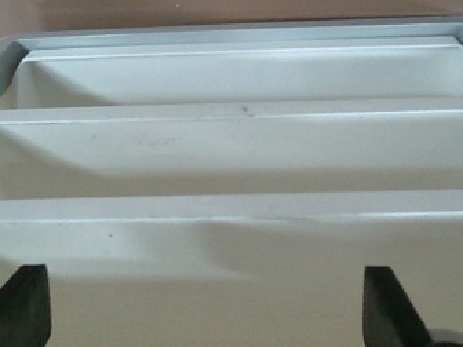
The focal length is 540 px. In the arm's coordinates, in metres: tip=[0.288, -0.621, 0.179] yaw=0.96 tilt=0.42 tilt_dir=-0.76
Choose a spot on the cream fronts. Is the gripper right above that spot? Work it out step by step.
Cream fronts: pixel (236, 234)
Where the gripper would land: (206, 297)
Gap right in the image ≈ 0.008 m
Gap up in the image ≈ 0.001 m
Image right, in the arm's axes = (cos(yaw), sin(yaw)) = (cos(0.96), sin(0.96)) = (0.574, 0.819)
Image up, in the arm's axes = (-sin(yaw), cos(yaw)) = (-0.819, 0.574)
Move = gap right × image right + gap up × image up = 0.008 × (0.574, 0.819) + 0.001 × (-0.819, 0.574) = (0.004, 0.007) m
New position = tip + move = (0.288, -0.621) + (0.004, 0.007) = (0.292, -0.614) m
Length of the move = √(0.004² + 0.007²) = 0.008 m
Lined up (within 0.02 m)? 0.008 < 0.02, so yes
